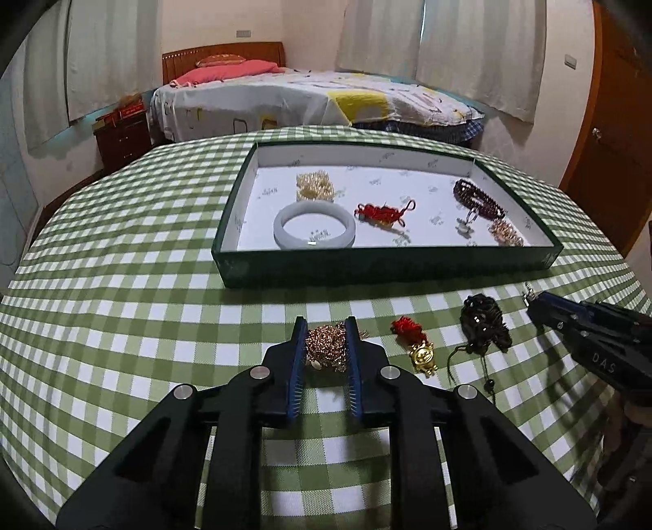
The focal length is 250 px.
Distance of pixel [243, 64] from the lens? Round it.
60 inches
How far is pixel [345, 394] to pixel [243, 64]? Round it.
92 inches
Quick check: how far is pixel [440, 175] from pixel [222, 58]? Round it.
86 inches
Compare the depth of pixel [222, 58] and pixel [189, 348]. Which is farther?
pixel [222, 58]
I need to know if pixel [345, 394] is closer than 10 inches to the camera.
yes
